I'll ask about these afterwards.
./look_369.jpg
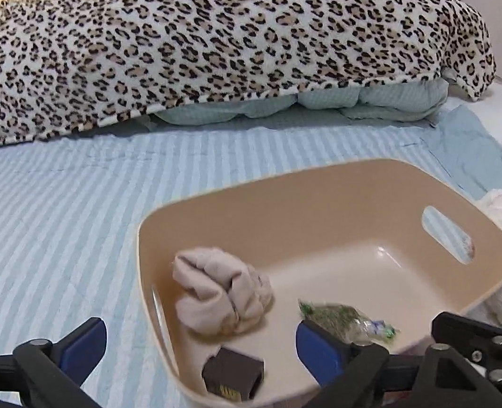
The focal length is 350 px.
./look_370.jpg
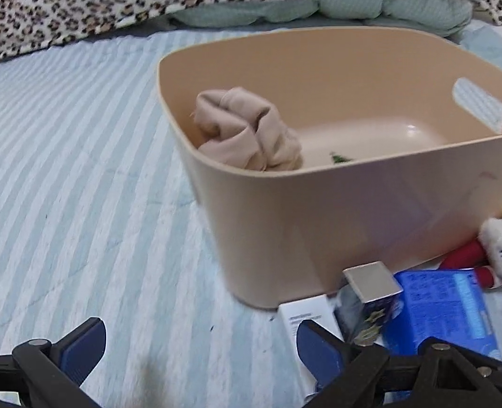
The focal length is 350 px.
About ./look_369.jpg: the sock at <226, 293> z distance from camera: 29.4 cm
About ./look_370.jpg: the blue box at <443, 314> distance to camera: 17.6 cm
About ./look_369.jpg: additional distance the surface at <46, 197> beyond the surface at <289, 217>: 13.2 cm
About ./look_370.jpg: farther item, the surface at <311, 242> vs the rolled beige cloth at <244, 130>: the rolled beige cloth at <244, 130>
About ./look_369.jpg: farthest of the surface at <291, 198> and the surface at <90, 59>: the surface at <90, 59>
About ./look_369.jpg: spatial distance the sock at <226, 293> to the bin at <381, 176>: 21.5 cm
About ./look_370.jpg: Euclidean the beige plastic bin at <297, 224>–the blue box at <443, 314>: 10.7 cm
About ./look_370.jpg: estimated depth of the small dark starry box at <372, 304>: 17.0 cm
